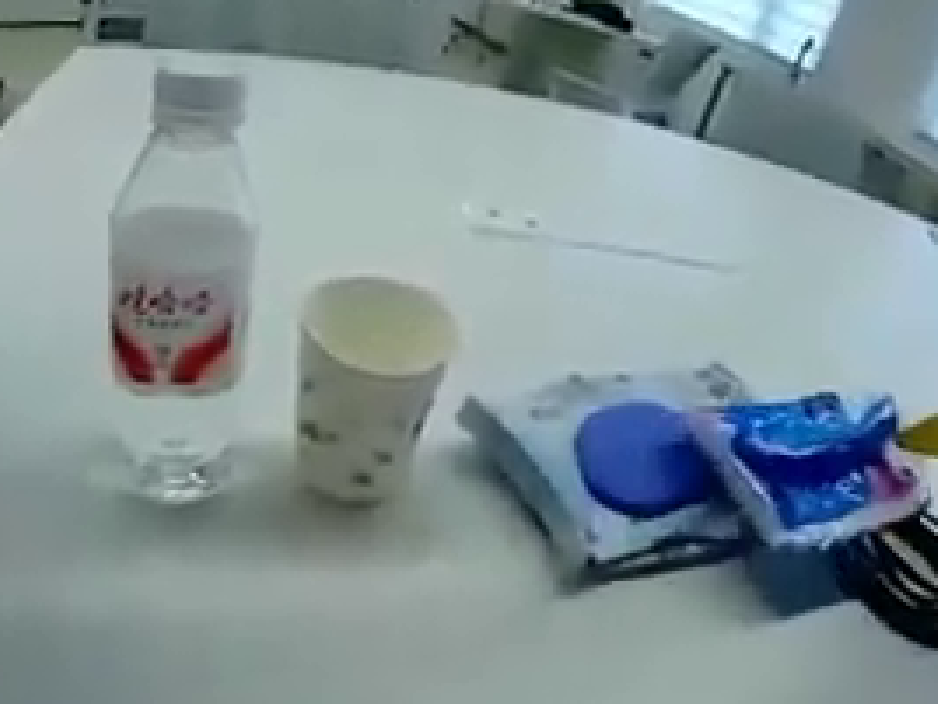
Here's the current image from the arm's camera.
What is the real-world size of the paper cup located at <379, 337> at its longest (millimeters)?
96mm.

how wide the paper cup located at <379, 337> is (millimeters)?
54mm.

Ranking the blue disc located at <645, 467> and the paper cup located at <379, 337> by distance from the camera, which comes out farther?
The blue disc.

